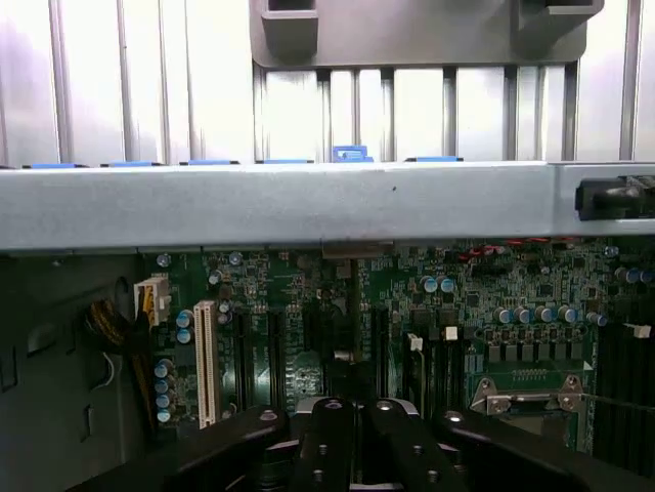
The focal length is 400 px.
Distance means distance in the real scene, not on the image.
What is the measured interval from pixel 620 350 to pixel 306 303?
19.8 centimetres

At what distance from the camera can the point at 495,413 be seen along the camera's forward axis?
24.9 cm

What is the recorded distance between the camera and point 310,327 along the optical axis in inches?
9.46

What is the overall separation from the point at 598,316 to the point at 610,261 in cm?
3.5

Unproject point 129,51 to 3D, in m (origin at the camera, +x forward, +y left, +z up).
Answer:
(0.243, 0.120, 0.121)

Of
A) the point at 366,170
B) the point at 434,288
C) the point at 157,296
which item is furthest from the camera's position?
the point at 434,288

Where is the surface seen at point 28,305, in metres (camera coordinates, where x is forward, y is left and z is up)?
(0.146, 0.109, -0.020)

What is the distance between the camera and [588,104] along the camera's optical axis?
0.259 m

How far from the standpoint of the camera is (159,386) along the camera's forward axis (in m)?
0.233

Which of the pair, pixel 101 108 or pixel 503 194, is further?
pixel 101 108

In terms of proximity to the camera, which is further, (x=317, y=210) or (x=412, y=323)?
(x=412, y=323)

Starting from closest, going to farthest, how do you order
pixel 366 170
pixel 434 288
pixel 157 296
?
pixel 366 170 → pixel 157 296 → pixel 434 288

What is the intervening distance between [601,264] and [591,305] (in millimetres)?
26

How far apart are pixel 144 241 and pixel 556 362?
25.7 cm

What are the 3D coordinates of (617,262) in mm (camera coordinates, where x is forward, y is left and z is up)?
(248, -181, -7)

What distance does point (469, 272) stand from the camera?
244 mm

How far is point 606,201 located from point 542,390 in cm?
20.4

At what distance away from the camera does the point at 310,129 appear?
25.3cm

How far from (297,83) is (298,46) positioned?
0.073 ft

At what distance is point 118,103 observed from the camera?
0.803ft

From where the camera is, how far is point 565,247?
0.244m

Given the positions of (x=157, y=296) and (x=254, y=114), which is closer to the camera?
(x=157, y=296)

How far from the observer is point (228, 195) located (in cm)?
8.6
